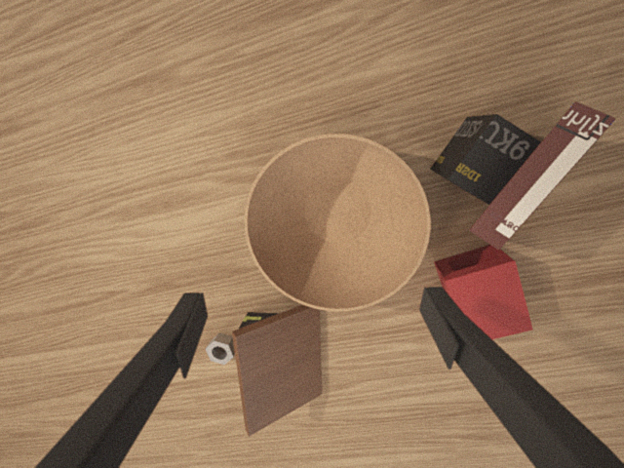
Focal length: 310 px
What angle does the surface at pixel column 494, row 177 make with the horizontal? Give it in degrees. 0
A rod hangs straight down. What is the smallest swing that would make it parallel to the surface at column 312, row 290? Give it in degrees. 17
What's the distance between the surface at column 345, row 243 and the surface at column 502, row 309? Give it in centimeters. 16.3
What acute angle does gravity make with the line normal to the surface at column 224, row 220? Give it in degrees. 0
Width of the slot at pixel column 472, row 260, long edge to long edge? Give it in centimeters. 2.3
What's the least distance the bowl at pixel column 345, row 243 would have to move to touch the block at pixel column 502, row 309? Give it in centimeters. 4.0
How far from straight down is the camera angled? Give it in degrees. 20
